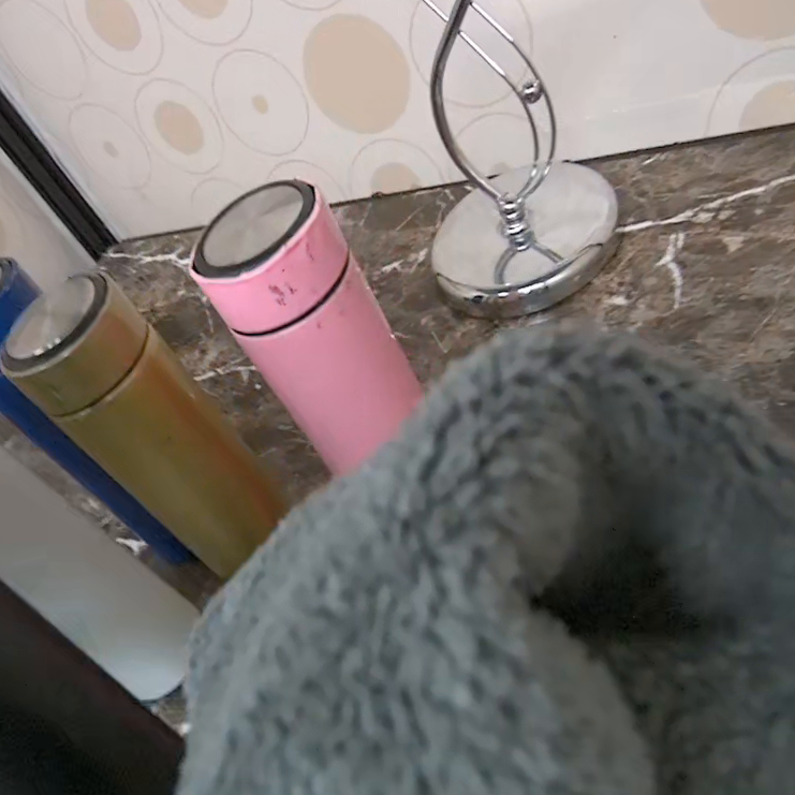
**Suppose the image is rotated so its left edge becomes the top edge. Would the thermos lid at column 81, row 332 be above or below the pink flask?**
Above

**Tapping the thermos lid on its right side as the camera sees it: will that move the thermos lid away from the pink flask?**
Yes

